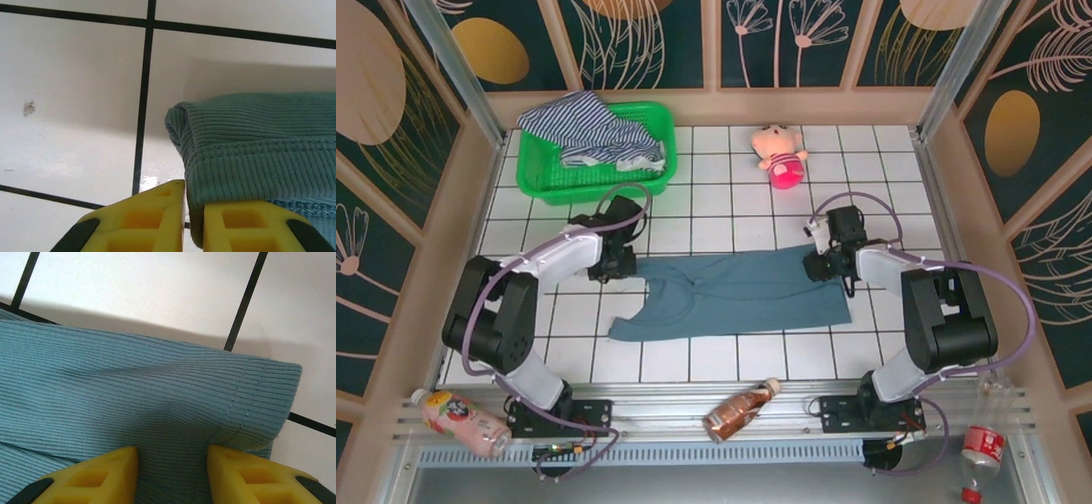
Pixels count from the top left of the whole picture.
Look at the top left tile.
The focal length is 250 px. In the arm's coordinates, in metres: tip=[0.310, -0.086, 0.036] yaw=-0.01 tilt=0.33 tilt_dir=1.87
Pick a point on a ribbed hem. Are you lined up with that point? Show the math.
Ribbed hem: pixel (285, 138)
Where the gripper would land: (198, 160)
Error right in the picture ≈ 0.033 m
Error up in the picture ≈ 0.020 m
Picture right, in the arm's axes = (cos(yaw), sin(yaw)) = (cos(-0.01), sin(-0.01)) = (1.000, -0.010)
Picture up, in the arm's axes = (-sin(yaw), cos(yaw)) = (0.010, 1.000)
Move = error right * picture right + error up * picture up = 0.033 * (1.000, -0.010) + 0.020 * (0.010, 1.000) = (0.033, 0.020) m
Goal = tip + move = (0.310, -0.086) + (0.033, 0.020) = (0.343, -0.066) m
Distance to move = sqrt(0.033^2 + 0.020^2) = 0.039 m
Lined up (within 0.02 m)? 0.039 >= 0.02, so no
